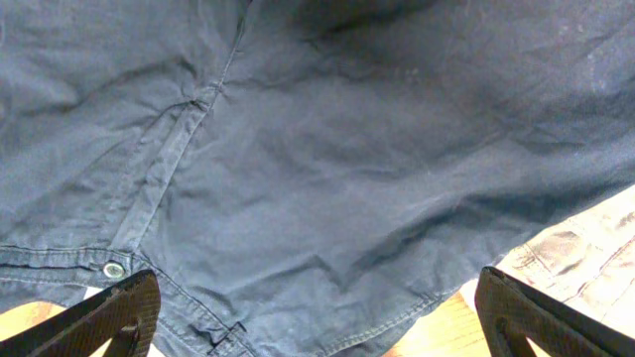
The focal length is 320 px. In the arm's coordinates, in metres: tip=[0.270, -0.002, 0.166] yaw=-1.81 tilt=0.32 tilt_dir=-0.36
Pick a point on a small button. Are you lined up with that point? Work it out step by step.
Small button: pixel (113, 269)
Going straight down, the gripper lands at: (307, 198)
Gap right in the picture ≈ -0.159 m
Gap up in the picture ≈ -0.060 m
Picture right, in the arm's axes = (cos(yaw), sin(yaw)) = (cos(-1.81), sin(-1.81)) = (-0.237, -0.972)
Picture up, in the arm's axes = (-sin(yaw), cos(yaw)) = (0.972, -0.237)
Move = gap right * picture right + gap up * picture up = -0.159 * (-0.237, -0.972) + (-0.060) * (0.972, -0.237) = (-0.021, 0.169) m
Target = tip + move = (0.270, -0.002) + (-0.021, 0.169) = (0.249, 0.167) m
Distance to move = sqrt((-0.021)^2 + 0.169^2) = 0.170 m
Lined up (within 0.02 m)? 0.170 >= 0.02, so no
